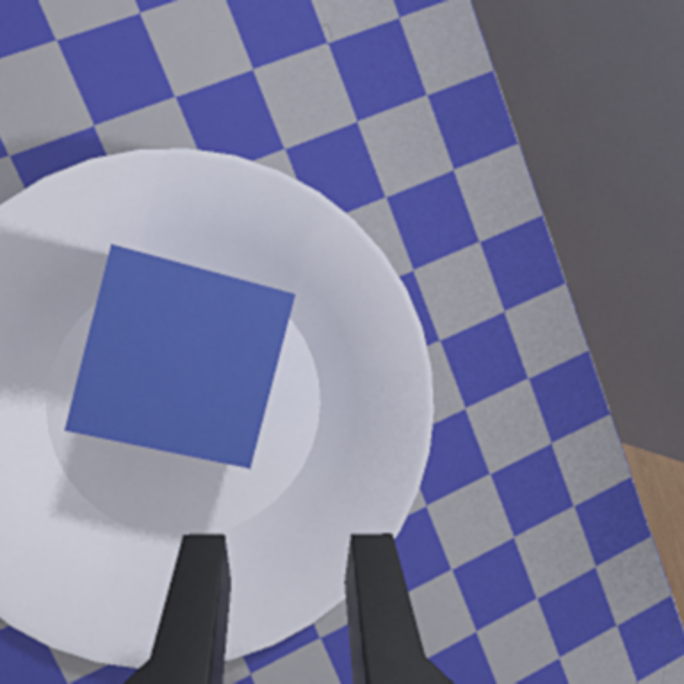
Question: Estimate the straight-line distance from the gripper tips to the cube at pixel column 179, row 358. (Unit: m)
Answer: About 0.065 m.

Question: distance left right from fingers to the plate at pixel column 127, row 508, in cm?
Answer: Left 6.4 cm.

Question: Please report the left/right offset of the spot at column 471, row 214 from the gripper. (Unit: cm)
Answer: Right 7.9 cm.

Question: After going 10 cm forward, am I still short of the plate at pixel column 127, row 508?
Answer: No.

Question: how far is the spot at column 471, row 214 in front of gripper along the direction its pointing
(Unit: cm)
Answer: About 15.3 cm.

